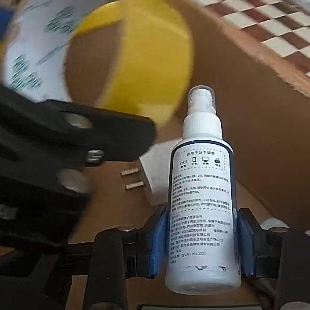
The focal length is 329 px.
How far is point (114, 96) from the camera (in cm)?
11.1
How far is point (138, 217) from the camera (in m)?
0.231
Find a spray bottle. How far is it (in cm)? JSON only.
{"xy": [202, 196], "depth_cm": 12.0}
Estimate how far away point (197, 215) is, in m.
0.116
